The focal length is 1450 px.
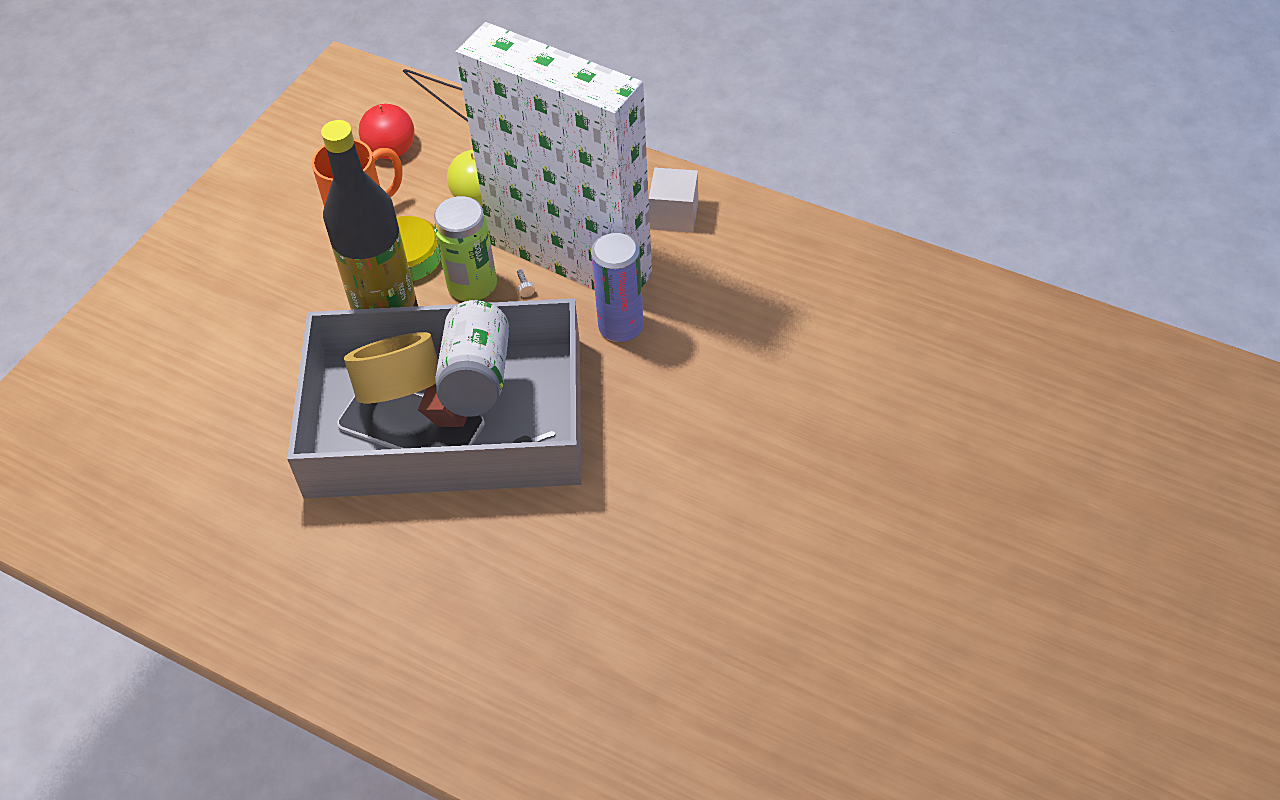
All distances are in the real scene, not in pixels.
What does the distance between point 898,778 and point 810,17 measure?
238.5 centimetres

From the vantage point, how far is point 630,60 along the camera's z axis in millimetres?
3307

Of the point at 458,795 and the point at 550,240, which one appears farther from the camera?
the point at 550,240

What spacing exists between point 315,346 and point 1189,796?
1.011m

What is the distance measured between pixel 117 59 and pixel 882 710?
2.696m

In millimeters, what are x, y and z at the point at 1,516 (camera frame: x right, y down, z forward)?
(-688, 126, 1559)

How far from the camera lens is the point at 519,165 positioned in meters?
1.620

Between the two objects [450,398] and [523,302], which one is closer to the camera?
[450,398]

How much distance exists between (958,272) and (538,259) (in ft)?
1.642

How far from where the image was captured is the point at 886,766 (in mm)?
1353

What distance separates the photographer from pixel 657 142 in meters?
3.141

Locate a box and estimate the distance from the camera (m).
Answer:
(555,151), 1.566 m

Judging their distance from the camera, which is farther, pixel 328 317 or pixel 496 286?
pixel 496 286

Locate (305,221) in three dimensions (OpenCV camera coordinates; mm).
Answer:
(-418, -223, 1808)

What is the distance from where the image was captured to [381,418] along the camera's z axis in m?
1.605

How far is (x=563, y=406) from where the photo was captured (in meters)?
1.616

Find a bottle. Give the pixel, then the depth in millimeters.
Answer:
(363,229), 1531 millimeters

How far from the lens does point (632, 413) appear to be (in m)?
1.610

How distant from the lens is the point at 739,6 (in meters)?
3.408
